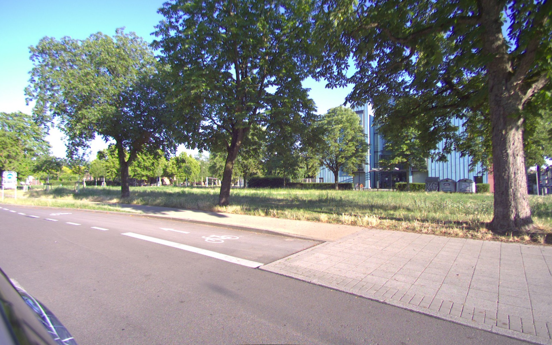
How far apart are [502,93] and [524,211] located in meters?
2.60

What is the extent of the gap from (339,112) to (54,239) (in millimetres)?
32781

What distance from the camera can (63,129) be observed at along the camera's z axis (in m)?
18.6

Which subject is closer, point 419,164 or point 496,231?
point 496,231

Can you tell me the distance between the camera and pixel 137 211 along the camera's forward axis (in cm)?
1306

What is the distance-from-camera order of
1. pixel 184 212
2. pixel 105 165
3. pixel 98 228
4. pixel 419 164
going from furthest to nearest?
pixel 105 165, pixel 419 164, pixel 184 212, pixel 98 228

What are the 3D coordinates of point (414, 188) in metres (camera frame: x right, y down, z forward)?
(17.91, 2.08, 35.99)

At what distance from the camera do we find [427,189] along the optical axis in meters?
30.5

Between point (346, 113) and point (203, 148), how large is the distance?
2683cm

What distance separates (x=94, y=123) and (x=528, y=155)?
18854 millimetres

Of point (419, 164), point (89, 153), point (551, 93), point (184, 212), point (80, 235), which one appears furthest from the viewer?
point (419, 164)

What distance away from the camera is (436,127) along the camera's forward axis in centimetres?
1255

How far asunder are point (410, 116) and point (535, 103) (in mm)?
4228

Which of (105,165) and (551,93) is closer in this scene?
(551,93)

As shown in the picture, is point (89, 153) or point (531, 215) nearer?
point (531, 215)

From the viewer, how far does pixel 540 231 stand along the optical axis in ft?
19.9

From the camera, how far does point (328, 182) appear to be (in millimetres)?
52118

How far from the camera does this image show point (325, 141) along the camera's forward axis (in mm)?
13027

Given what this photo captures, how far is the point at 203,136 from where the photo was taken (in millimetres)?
12857

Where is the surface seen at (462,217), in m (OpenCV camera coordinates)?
(5.63, 1.32, 8.47)

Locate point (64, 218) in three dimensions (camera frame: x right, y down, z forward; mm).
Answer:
(-8455, 1870, 11699)

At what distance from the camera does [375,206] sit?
1290 centimetres

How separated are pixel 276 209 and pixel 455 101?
8029mm
